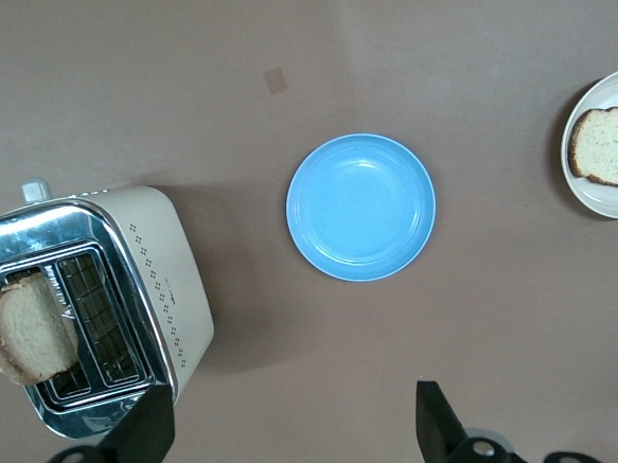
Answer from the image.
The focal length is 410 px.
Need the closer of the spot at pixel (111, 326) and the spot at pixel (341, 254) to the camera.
the spot at pixel (111, 326)
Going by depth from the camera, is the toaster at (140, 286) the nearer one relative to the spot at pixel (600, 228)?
yes
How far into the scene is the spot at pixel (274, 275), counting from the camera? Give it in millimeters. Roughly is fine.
588 mm
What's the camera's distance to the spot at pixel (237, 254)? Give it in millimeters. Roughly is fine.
583 mm
